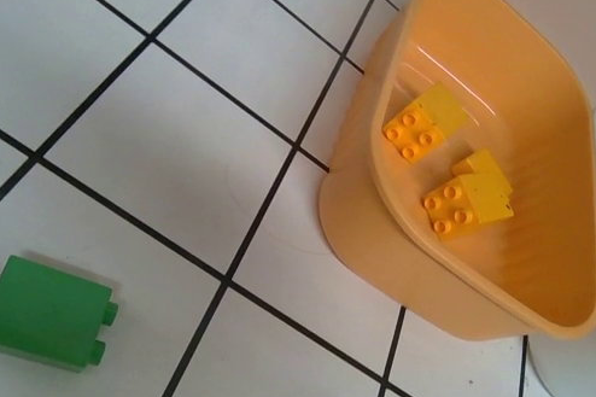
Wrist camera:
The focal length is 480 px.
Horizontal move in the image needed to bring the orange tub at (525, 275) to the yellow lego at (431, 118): left.
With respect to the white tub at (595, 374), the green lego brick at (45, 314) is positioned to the left in the frame.
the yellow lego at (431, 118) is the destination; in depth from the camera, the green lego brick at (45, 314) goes farther
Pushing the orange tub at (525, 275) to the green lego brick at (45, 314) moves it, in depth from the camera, closer
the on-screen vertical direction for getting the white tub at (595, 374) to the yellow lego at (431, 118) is up
